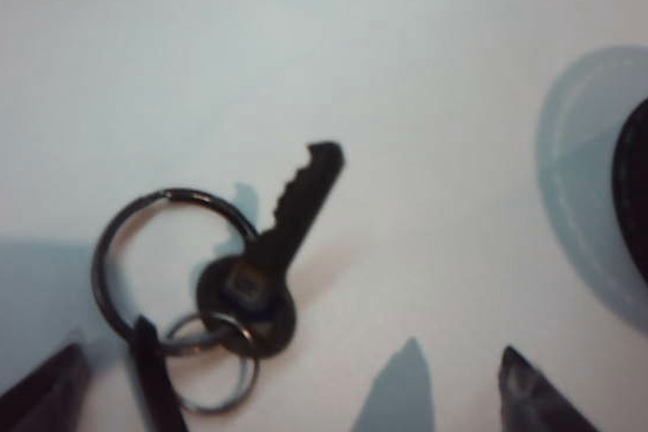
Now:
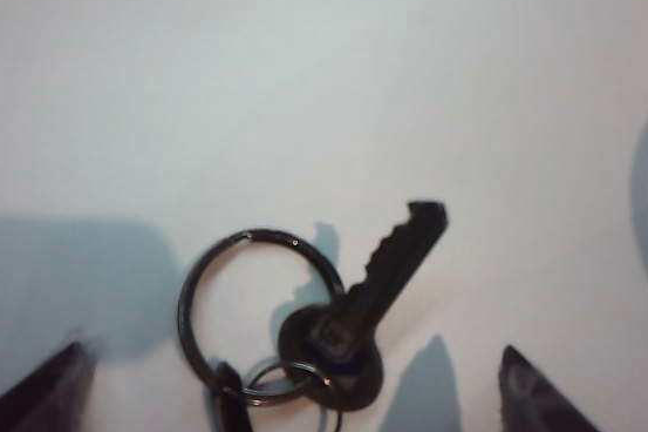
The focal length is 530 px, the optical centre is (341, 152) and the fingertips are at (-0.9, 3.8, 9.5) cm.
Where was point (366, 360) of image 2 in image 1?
[279, 305]
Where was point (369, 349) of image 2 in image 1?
[281, 292]
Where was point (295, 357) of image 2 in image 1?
[213, 309]
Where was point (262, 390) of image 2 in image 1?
[179, 339]
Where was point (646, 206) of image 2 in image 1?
[550, 163]
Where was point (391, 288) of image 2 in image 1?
[298, 230]
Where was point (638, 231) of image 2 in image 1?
[542, 187]
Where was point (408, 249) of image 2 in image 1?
[311, 193]
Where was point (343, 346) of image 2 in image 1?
[257, 292]
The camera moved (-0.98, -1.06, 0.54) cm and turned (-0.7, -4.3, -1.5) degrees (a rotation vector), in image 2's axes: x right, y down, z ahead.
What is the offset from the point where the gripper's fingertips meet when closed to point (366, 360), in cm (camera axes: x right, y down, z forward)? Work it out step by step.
In image 1: (279, 305)
Lens distortion: small
Corrected for the turn = (279, 305) rotated by (0.7, 4.3, 1.5) degrees = (315, 296)
Disparity in y = 296 - 360 = -64 px
Pixels from centre = 296 - 152 = 144 px
Depth = (focal length * move down - pixels from centre * move ahead) / disparity = (530 * (-1.06) - 144 * 0.54) / (-64) = (-561.8 - 77.76) / (-64) = -639.56 / (-64) = 10.0 cm
Right of the camera = (x - centre x) * depth / focal length = (366 - 341) * 10.0 / 530 = 0.5 cm
Down from the camera = (y - centre y) * depth / focal length = (360 - 152) * 10.0 / 530 = 3.9 cm
Offset = (right, down, depth) - fingertips = (0.5, 3.9, 10.0) - (-0.9, 3.8, 9.5) = (1.4, 0.1, 0.5) cm
Between the fingers? yes
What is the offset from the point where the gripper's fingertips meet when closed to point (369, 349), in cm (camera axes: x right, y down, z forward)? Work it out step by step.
In image 1: (281, 292)
Lens distortion: small
Corrected for the turn = (281, 292) rotated by (0.7, 4.3, 1.5) degrees = (318, 283)
Disparity in y = 283 - 349 = -66 px
Pixels from centre = 283 - 152 = 131 px
Depth = (focal length * move down - pixels from centre * move ahead) / disparity = (530 * (-1.06) - 131 * 0.54) / (-66) = (-561.8 - 70.74) / (-66) = -632.54 / (-66) = 9.6 cm
Right of the camera = (x - centre x) * depth / focal length = (369 - 341) * 9.6 / 530 = 0.5 cm
Down from the camera = (y - centre y) * depth / focal length = (349 - 152) * 9.6 / 530 = 3.6 cm
Offset = (right, down, depth) - fingertips = (0.5, 3.6, 9.6) - (-0.9, 3.8, 9.5) = (1.4, -0.2, 0.1) cm
Between the fingers? yes
